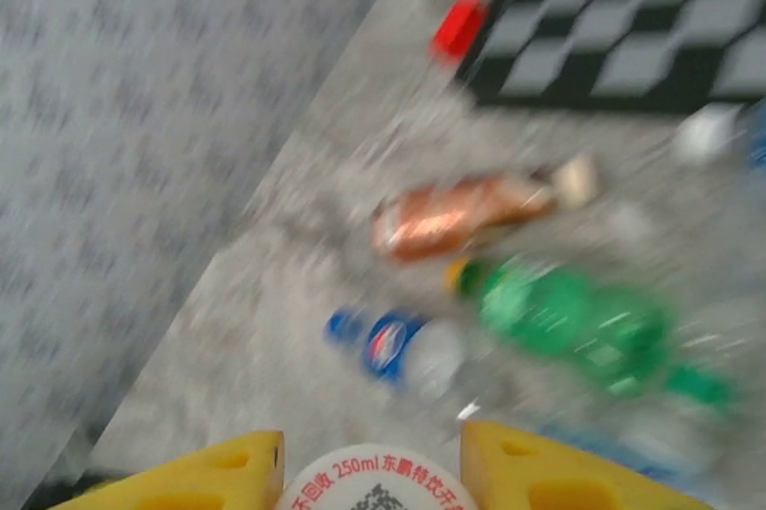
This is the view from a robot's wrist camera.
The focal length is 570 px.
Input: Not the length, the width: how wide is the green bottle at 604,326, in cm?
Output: 5.6 cm
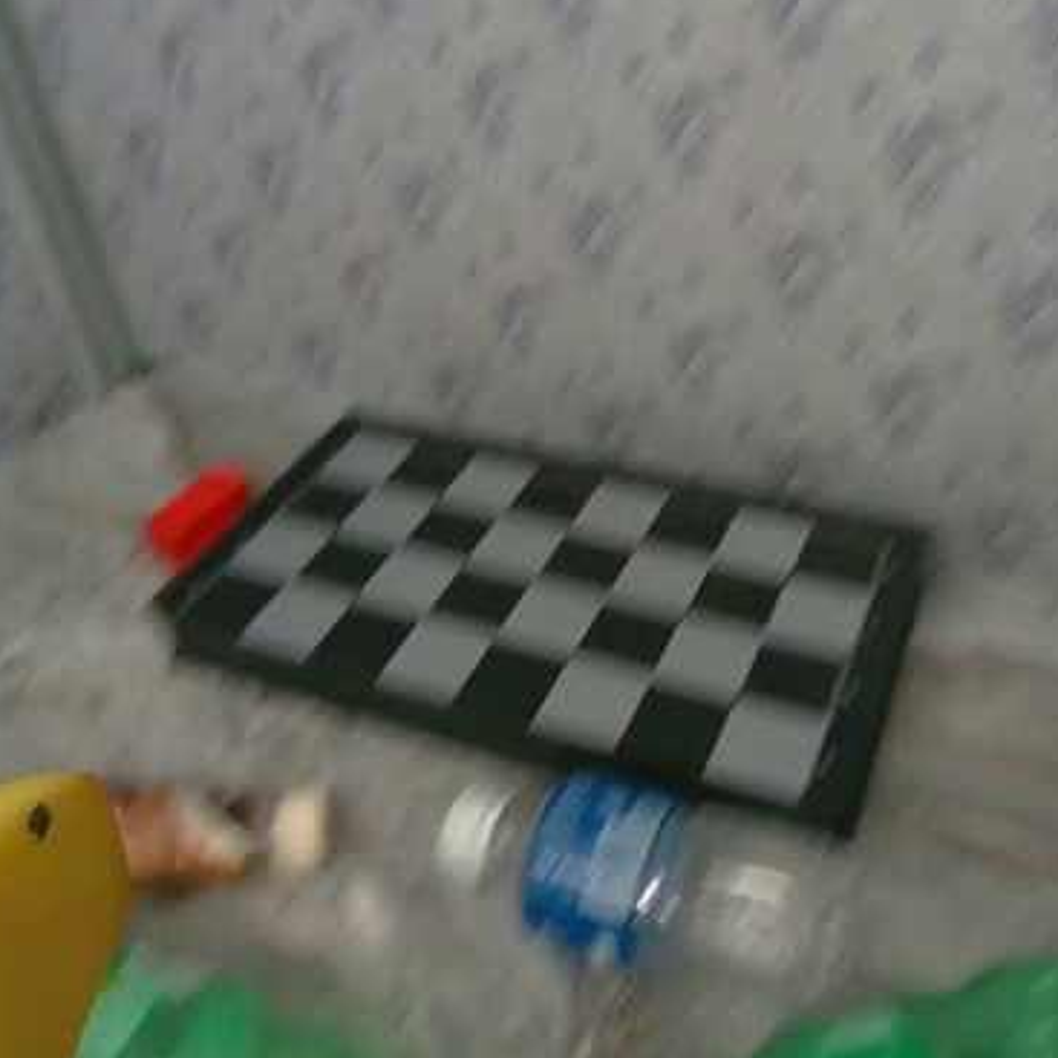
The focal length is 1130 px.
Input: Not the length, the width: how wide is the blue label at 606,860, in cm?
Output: 5.8 cm
